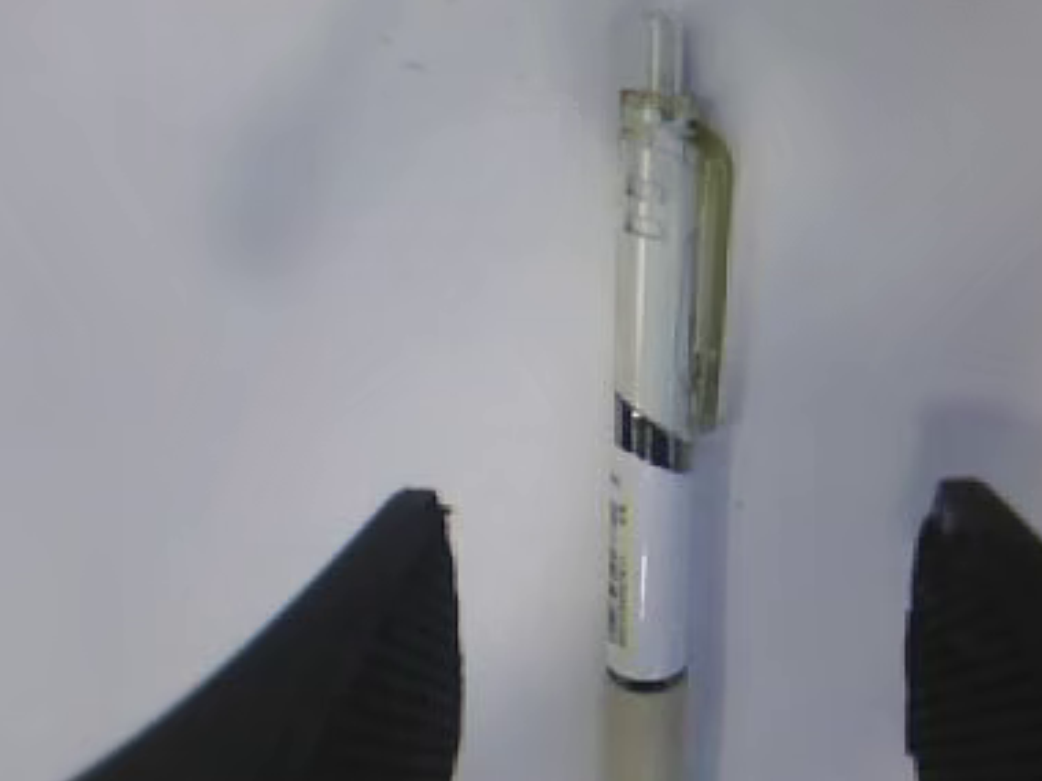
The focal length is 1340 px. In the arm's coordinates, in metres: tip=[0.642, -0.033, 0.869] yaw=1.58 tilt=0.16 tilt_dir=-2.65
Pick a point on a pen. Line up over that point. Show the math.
Pen: at (673, 157)
Where the gripper would land: (702, 292)
Gap right in the picture ≈ -0.004 m
Gap up in the picture ≈ 0.018 m
Picture right, in the arm's axes = (cos(yaw), sin(yaw)) = (cos(1.58), sin(1.58)) = (-0.009, 1.000)
Picture up, in the arm's axes = (-sin(yaw), cos(yaw)) = (-1.000, -0.009)
Move = gap right × picture right + gap up × picture up = -0.004 × (-0.009, 1.000) + 0.018 × (-1.000, -0.009) = (-0.018, -0.004) m
New position = tip + move = (0.642, -0.033) + (-0.018, -0.004) = (0.624, -0.037) m
Distance to move = √((-0.018)² + (-0.004)²) = 0.018 m
Already lined up (within 0.02 m)? 0.018 < 0.02, so yes
